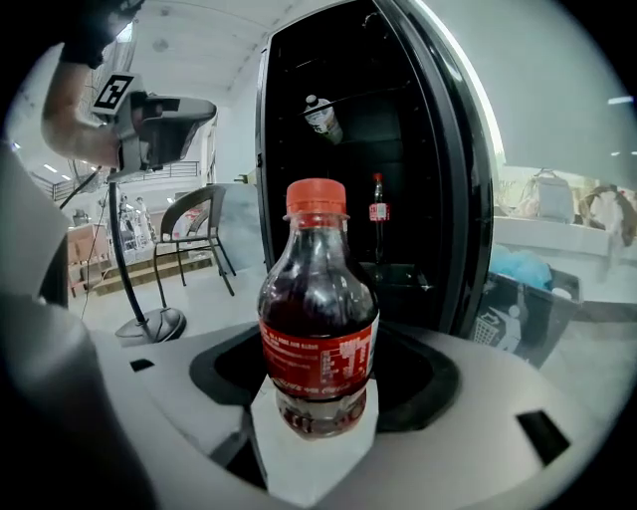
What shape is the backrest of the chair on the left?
The chair's backrest is curved, with a rounded top.
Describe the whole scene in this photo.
A wide fisheye view shows a bottle of dark soda with a red cap and red label close to the camera, in front of an open black cabinet that holds other bottles. To the left are a chair and an arm next to a grey device with a black and white marker on it. A dark bin stands to the right in a bright, pale room.
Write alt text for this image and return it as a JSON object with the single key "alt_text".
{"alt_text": "Fisheye view of a red-capped bottle of dark soda in front of an open black cabinet with more bottles inside"}
depth of the spot at (x=335, y=263)
Report lengths in mm. Number only.
71
Give me the depth of the spot at (x=267, y=220). Report lengths in mm. Number only.
322
What's the range from the camera to the spot at (x=282, y=369)? Report lengths in mm. Number only.
61
